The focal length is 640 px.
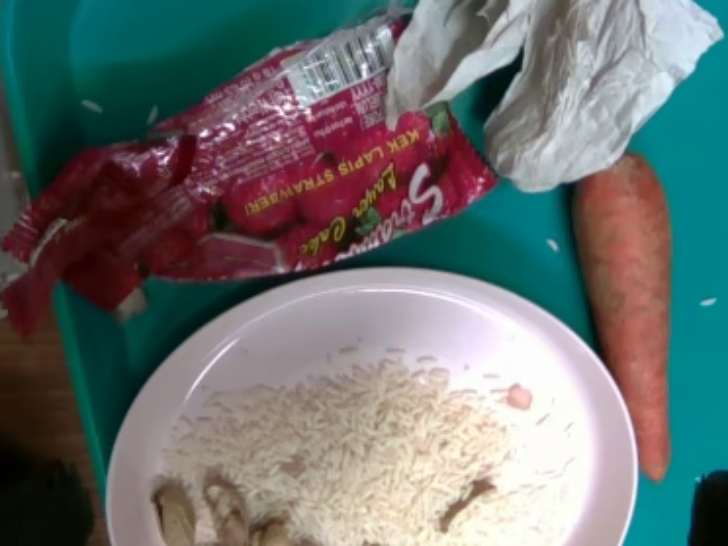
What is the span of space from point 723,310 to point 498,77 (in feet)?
0.407

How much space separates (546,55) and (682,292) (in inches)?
4.60

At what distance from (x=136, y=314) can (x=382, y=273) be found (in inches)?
3.39

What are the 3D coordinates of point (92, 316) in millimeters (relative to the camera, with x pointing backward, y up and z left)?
(-205, -14, 86)

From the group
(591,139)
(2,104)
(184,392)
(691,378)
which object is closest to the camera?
(591,139)

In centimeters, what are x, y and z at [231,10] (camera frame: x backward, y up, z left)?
(-18.6, 7.6, 3.8)

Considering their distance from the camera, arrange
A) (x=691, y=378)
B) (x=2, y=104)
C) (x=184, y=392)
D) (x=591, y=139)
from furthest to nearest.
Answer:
(x=691, y=378) → (x=184, y=392) → (x=2, y=104) → (x=591, y=139)

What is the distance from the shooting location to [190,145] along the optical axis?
0.580 feet

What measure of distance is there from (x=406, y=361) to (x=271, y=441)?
5.6 cm

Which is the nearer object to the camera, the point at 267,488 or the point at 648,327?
the point at 648,327

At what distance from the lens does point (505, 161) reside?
17.5 cm

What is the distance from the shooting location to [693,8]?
0.136 meters

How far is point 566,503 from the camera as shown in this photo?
0.245m

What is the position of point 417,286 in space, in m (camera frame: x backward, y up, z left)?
(-0.200, -0.004, -0.017)

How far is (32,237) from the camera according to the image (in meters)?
0.173

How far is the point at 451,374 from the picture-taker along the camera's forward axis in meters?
0.224

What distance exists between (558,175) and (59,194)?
0.136m

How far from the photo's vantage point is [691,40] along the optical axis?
0.451 feet

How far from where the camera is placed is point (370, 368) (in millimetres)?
222

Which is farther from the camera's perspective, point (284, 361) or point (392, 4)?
point (284, 361)

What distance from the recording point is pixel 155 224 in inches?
7.11

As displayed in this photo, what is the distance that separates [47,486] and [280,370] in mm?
136

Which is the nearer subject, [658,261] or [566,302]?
[658,261]
